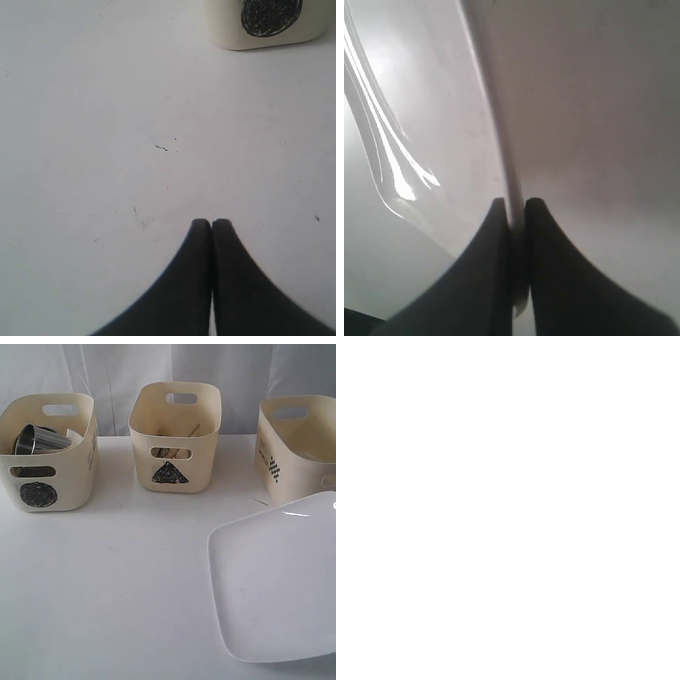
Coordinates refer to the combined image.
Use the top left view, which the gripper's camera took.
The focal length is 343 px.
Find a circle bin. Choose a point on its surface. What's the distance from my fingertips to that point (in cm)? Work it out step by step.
Where the fingertips would meet: at (210, 244), depth ≈ 12.0 cm
Circle bin: at (270, 21), depth ≈ 33.6 cm
Ahead = object depth - fingertip depth = 33.6 - 12.0 = 21.6 cm
Right of the fingertips ≈ 6.1 cm
Down from the fingertips ≈ -15.9 cm
Total distance = √(ahead² + right² + down²) = √(21.6² + 6.1² + (-15.9)²) = 27.5 cm
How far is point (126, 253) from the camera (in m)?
0.259
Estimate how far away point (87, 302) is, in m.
0.237
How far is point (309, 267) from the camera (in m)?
0.241
